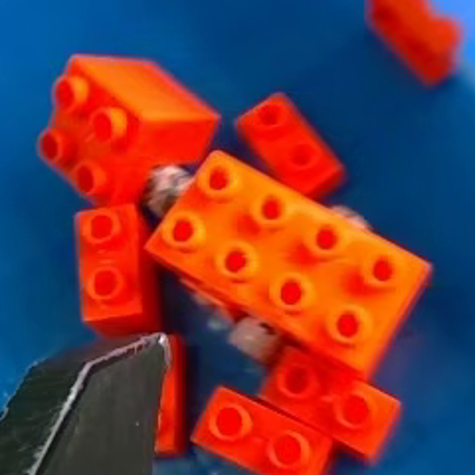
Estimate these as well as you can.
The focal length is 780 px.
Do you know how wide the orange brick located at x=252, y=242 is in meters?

0.03 m.

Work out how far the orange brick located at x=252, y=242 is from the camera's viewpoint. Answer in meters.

0.19 m.

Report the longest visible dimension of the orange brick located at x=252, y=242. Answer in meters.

0.06 m.

